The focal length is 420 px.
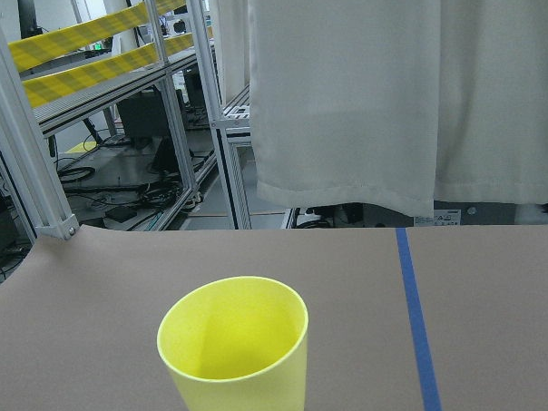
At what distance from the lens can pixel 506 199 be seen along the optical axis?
959 mm

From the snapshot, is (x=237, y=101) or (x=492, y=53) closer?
(x=492, y=53)

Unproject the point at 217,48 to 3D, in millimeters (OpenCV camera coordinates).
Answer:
(-150, -414, 1117)

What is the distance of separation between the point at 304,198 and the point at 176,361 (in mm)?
835

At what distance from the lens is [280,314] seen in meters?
0.24

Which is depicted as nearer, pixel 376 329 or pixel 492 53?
pixel 376 329

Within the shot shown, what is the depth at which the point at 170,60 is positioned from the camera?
2.22m

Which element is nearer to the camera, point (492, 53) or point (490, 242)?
point (490, 242)

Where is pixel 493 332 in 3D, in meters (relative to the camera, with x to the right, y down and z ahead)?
(0.162, 0.094, 0.309)

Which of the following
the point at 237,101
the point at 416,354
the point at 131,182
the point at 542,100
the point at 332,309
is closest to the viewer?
the point at 416,354

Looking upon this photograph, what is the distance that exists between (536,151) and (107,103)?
1.45 meters

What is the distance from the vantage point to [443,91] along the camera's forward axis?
0.88 meters

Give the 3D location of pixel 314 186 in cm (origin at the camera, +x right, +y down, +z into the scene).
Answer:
(9.9, -4.7, 103.2)

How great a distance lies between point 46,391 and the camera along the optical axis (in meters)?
0.32

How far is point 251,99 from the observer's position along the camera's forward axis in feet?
3.19

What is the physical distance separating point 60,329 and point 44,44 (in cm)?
131.4

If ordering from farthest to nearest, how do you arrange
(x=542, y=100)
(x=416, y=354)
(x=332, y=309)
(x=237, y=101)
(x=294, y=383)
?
(x=237, y=101), (x=542, y=100), (x=332, y=309), (x=416, y=354), (x=294, y=383)

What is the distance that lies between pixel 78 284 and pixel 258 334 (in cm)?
26.8

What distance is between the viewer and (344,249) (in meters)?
0.43

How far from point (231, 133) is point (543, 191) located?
0.72 metres

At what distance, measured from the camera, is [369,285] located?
0.38 meters

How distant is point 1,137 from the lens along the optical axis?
446mm

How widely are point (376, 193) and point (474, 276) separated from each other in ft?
2.15
